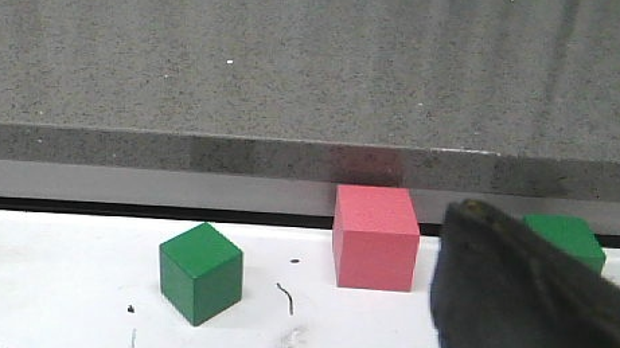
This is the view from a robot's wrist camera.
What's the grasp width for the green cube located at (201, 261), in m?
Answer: 0.071 m
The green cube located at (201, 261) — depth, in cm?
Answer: 50.3 cm
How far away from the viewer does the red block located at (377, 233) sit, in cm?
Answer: 51.9 cm
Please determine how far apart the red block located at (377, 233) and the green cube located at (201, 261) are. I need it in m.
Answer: 0.140 m
